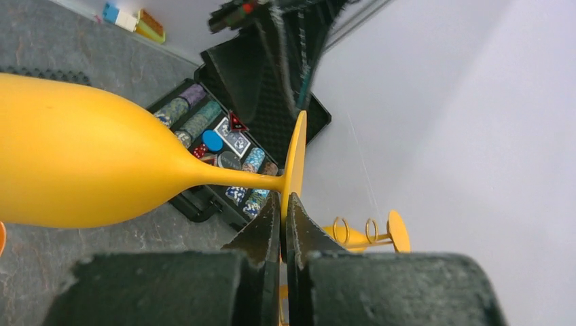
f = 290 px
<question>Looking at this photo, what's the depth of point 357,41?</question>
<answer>About 0.826 m.</answer>
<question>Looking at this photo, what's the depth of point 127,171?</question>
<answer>About 0.132 m.</answer>
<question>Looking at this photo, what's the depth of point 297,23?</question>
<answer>About 0.214 m.</answer>
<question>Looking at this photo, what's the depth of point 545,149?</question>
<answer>About 0.513 m.</answer>
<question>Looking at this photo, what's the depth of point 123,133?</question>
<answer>About 0.133 m.</answer>
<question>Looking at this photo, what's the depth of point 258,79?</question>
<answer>About 0.302 m.</answer>
